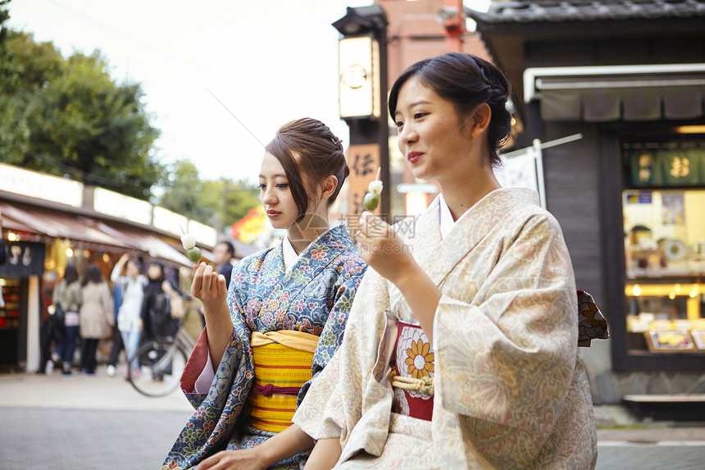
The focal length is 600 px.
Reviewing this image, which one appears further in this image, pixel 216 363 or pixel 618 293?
pixel 618 293

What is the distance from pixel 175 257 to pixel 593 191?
33.6ft

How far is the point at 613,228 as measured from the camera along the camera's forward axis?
6.51 metres

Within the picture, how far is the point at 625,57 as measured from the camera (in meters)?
6.59

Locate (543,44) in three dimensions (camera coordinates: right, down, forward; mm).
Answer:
(2136, -2132, 6684)

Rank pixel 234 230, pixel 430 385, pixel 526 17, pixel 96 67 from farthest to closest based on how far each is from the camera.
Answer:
pixel 234 230 → pixel 96 67 → pixel 526 17 → pixel 430 385

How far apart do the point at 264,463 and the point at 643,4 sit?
6315 millimetres

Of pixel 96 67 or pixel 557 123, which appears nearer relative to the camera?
pixel 557 123

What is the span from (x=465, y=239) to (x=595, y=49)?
5854 mm

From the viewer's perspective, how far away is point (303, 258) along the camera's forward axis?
7.73 feet

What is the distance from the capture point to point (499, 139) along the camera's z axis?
6.22ft

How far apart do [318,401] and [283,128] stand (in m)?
1.11

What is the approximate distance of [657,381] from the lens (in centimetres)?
626

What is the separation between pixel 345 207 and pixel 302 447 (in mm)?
9691

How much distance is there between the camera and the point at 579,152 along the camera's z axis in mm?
6582

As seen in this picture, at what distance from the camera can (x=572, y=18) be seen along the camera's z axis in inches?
245

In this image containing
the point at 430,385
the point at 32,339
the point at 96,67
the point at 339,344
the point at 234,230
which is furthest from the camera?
the point at 234,230

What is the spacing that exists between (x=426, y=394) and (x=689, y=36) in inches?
252

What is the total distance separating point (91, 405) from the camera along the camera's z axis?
7.14 metres

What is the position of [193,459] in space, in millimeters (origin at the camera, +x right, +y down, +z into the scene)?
(-581, 823, 2186)

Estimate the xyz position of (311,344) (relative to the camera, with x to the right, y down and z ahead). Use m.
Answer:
(-0.15, 0.40, 2.19)

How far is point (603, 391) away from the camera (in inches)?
248

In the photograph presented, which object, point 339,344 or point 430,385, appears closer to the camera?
point 430,385
